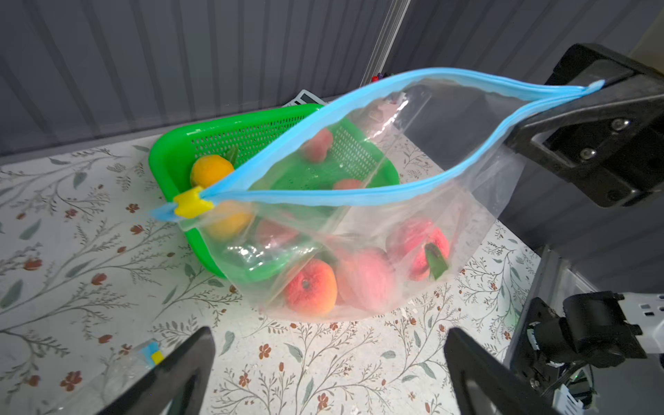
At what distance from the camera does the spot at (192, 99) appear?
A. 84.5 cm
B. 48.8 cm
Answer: B. 48.8 cm
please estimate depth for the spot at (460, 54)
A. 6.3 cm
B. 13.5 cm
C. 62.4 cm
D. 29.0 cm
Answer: C. 62.4 cm
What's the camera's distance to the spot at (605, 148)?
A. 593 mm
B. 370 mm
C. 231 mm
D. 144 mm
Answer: D. 144 mm
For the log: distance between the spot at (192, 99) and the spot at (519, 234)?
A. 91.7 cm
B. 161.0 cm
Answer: A. 91.7 cm
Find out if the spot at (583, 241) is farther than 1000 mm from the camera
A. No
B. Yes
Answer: A. No
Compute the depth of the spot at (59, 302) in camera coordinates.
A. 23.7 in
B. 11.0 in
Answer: B. 11.0 in
